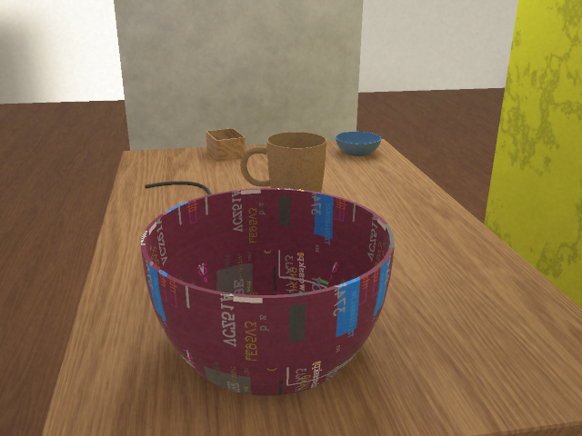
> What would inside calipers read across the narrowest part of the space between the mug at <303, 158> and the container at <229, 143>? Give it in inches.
around 6.5 inches
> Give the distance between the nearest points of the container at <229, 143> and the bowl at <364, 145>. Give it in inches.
around 6.6 inches
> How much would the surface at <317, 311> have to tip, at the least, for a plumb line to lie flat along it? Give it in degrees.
around 2 deg
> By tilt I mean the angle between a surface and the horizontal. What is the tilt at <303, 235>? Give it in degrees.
around 79 deg
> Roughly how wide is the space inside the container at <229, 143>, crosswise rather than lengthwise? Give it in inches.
around 2.0 inches
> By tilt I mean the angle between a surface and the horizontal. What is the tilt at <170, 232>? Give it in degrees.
around 87 deg
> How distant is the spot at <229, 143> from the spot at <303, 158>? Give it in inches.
around 10.0 inches
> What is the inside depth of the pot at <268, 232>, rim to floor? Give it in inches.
around 4.2 inches
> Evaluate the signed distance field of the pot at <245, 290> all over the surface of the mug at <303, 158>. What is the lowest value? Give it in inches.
around 8.5 inches
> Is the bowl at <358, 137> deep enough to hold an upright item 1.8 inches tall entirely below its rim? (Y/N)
N
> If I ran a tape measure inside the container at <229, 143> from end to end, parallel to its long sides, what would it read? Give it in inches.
around 2.6 inches
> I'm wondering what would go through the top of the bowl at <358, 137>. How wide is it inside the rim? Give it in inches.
around 3.2 inches
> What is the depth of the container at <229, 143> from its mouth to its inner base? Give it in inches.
around 1.4 inches
